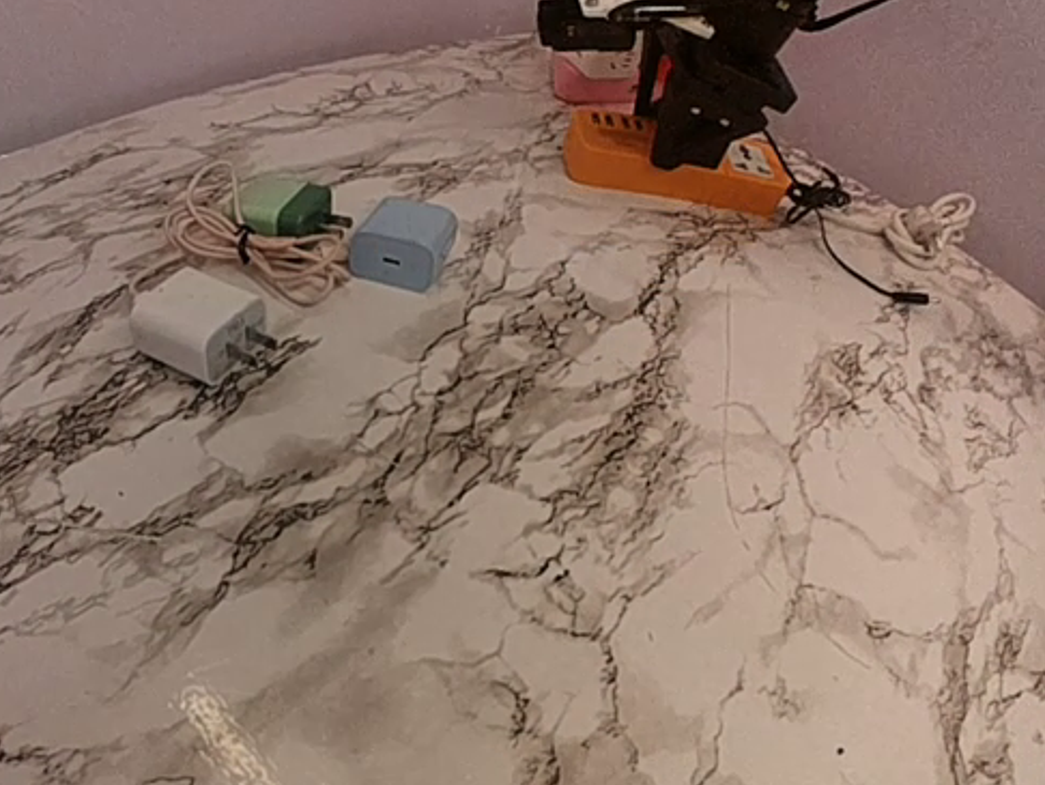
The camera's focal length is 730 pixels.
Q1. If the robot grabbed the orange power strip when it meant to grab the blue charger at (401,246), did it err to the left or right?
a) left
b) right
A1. b

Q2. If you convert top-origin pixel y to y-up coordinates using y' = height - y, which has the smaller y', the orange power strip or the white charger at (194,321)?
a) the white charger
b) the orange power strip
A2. a

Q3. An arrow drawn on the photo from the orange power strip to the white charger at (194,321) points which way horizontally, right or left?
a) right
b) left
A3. b

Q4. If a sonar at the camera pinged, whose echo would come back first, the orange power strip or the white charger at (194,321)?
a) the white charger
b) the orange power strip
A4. a

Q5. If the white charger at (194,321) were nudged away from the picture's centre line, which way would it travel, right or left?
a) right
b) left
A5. b

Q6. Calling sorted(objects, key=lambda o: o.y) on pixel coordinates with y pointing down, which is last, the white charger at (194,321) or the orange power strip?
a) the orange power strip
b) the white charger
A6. b

